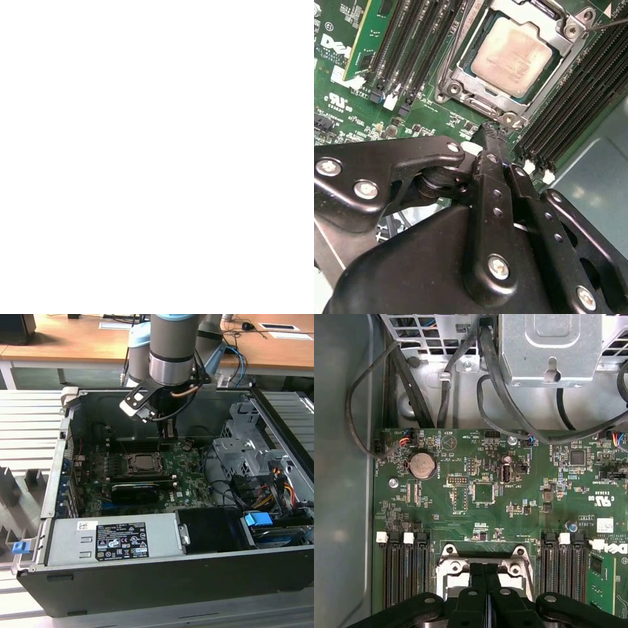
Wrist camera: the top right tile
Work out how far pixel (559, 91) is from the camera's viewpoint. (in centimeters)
18.8cm
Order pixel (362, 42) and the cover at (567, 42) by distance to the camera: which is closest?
pixel (362, 42)
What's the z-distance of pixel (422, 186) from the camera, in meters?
0.108m
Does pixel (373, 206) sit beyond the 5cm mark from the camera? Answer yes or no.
yes
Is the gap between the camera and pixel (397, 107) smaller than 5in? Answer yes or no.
no
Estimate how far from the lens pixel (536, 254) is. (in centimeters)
8.1cm
